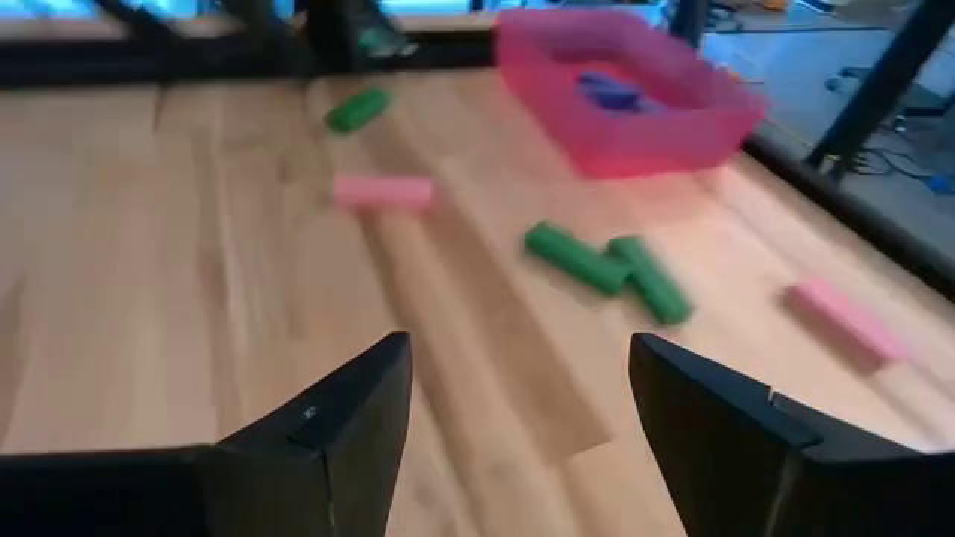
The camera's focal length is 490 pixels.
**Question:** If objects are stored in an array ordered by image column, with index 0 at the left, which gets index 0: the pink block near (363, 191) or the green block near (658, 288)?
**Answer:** the pink block

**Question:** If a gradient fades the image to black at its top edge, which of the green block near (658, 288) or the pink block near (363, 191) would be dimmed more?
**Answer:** the pink block

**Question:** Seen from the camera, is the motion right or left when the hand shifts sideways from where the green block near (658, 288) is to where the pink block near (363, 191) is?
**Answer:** left

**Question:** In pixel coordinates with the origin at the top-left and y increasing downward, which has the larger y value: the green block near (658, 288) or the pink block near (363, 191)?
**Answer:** the green block

